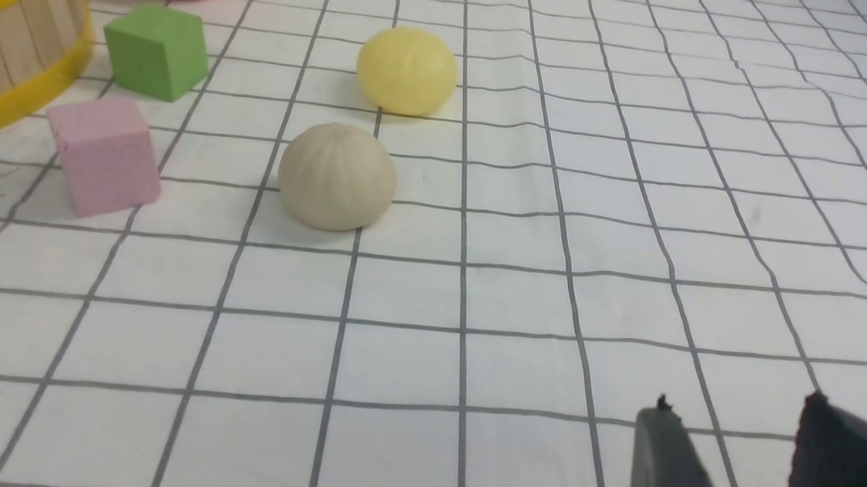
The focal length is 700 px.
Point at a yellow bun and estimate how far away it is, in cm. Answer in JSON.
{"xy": [406, 71], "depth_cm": 37.4}
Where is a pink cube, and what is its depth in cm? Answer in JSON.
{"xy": [107, 158], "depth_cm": 29.5}
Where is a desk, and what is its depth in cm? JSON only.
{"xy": [386, 462], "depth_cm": 24.3}
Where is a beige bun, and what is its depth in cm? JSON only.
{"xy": [338, 178], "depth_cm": 29.8}
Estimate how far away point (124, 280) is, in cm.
28.6
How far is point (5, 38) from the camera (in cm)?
33.2
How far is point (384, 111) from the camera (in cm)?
40.0
